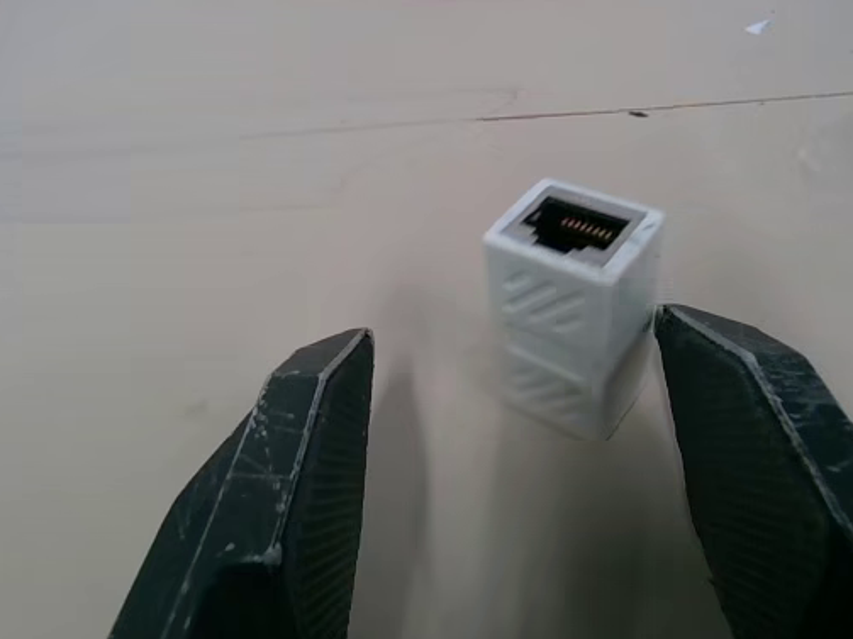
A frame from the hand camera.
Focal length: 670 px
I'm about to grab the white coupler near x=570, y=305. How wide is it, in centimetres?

Something like 2.6 centimetres.

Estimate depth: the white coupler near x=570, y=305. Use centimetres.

I'd estimate 9.0 centimetres.

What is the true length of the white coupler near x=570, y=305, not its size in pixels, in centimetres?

around 3.7 centimetres

